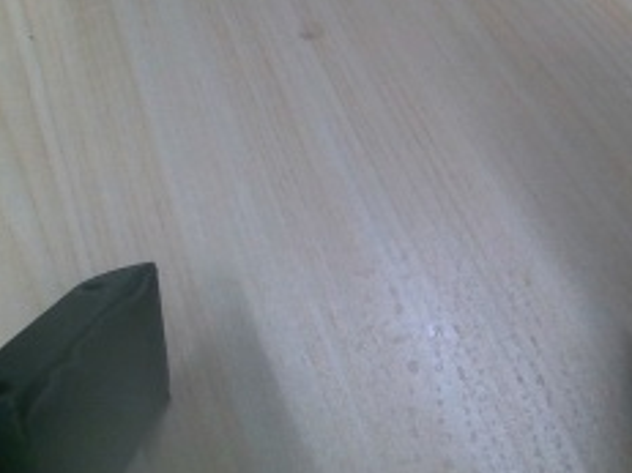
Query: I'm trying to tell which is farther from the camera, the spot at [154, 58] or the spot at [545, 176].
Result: The spot at [154, 58]
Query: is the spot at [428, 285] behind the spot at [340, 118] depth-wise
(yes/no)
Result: No
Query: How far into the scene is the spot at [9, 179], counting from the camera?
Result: 12.8cm
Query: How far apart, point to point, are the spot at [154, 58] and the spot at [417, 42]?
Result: 6.2cm
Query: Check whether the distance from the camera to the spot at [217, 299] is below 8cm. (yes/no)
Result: No
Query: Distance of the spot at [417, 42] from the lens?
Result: 14.2cm
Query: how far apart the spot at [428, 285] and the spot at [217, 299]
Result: 3.9cm
